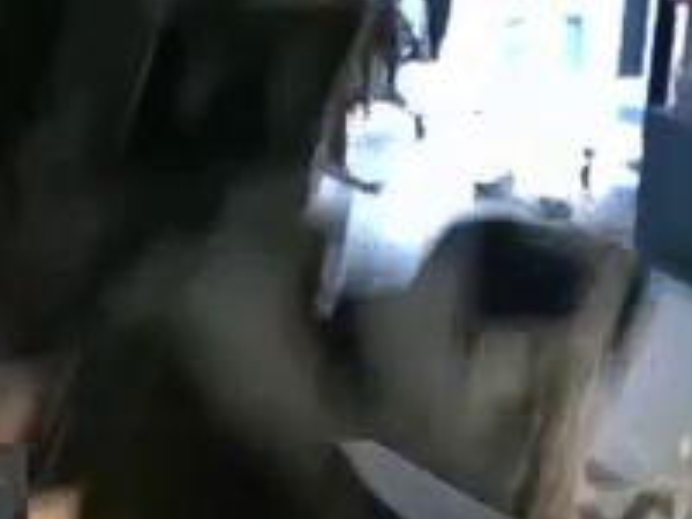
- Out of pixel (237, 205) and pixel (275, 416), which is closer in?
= pixel (275, 416)
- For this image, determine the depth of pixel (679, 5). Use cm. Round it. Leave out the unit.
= 406
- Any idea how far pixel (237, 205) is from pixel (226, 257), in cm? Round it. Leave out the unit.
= 2
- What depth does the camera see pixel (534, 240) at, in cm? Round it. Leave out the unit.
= 24
